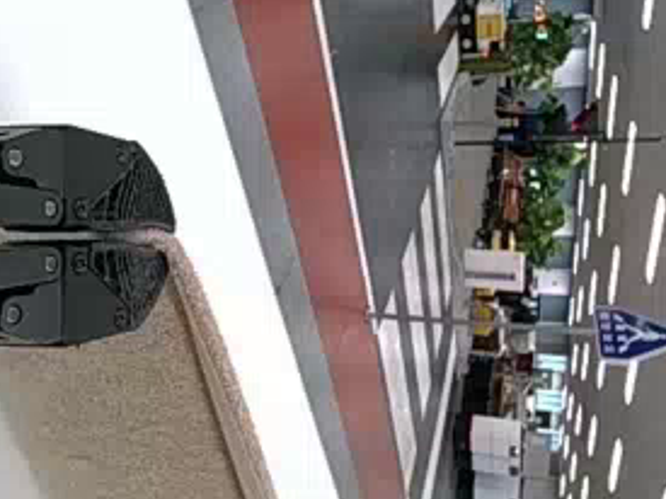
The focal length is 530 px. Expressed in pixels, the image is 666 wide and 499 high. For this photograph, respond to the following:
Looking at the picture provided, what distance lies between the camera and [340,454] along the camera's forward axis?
341.3cm

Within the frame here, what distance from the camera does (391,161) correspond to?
14.617ft

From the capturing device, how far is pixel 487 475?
8.793m

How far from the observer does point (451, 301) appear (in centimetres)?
773.5

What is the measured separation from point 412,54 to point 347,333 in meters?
3.089

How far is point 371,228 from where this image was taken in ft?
13.064

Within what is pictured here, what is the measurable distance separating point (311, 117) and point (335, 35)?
2.217ft

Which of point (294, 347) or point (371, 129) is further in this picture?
point (371, 129)

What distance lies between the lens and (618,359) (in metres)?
3.056

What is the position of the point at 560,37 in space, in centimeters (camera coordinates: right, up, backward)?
(390.6, 363.9, -873.0)

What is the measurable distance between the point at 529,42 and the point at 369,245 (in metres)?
6.609

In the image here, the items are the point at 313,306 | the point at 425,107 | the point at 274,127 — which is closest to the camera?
the point at 274,127

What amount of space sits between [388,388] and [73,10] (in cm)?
446.2

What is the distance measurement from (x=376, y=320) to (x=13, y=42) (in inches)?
152.82

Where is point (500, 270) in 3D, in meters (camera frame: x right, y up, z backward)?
(2.543, -0.309, -7.904)

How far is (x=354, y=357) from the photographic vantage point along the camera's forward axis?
366.2 centimetres

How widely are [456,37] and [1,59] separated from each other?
28.250 ft

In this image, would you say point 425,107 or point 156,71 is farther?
point 425,107

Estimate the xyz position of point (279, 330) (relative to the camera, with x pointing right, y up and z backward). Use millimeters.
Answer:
(-70, -107, -702)

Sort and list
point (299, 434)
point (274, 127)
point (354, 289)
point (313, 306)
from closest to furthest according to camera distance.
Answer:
point (299, 434)
point (274, 127)
point (313, 306)
point (354, 289)

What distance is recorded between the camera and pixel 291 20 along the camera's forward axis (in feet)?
8.365

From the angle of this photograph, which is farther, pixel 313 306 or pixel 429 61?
pixel 429 61

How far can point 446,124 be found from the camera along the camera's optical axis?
22.763 feet
